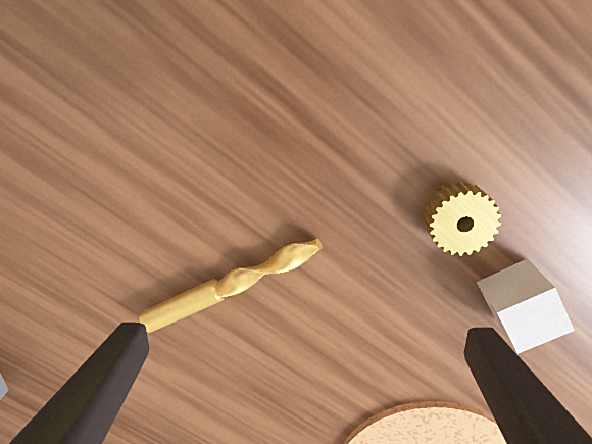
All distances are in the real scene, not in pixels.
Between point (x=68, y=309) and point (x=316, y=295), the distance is eleven centimetres.
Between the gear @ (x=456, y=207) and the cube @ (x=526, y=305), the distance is four centimetres.
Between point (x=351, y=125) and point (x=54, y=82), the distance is eleven centimetres.
